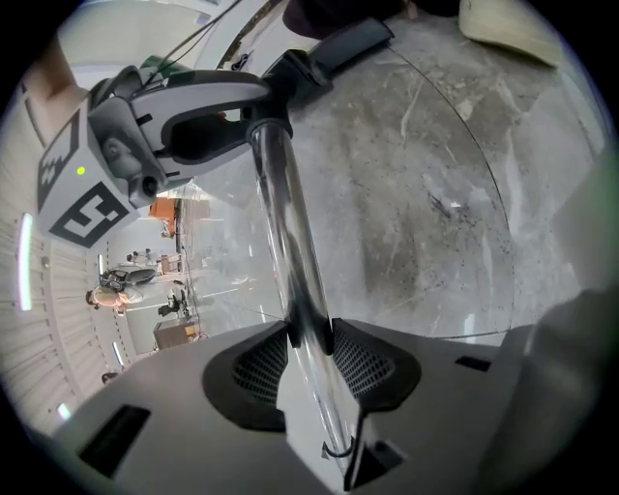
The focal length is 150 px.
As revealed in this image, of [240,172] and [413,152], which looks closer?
[413,152]

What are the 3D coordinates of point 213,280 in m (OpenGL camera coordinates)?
(-0.442, -0.145, -0.604)

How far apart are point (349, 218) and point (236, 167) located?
0.365 metres

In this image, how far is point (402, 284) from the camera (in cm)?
10.6

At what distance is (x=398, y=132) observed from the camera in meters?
0.093

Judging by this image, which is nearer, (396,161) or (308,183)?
(396,161)

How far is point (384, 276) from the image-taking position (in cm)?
11.7

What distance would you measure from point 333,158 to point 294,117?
0.120 meters

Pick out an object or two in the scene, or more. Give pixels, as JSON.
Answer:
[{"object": "tube", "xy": [289, 242]}]

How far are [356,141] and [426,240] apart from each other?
0.112 meters

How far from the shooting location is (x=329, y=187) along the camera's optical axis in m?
0.148

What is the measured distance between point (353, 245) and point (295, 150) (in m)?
0.154

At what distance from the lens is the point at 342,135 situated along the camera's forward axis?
0.130 m

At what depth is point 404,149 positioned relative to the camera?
93 millimetres

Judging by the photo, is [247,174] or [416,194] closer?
[416,194]

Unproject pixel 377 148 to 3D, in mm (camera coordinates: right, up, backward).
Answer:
(62, 91, -109)

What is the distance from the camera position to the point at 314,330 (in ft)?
0.343

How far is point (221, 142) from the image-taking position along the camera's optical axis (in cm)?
13.1
